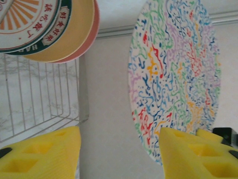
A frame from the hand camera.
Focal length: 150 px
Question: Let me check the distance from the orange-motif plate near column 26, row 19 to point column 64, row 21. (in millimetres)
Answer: ~57 mm

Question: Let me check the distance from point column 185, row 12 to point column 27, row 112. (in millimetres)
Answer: ~400 mm

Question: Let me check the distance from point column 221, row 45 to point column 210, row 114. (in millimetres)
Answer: ~459 mm

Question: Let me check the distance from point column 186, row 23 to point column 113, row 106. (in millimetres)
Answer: ~513 mm

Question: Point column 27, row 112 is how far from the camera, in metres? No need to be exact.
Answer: ~0.37 m

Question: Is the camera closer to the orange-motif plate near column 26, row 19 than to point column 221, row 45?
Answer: yep

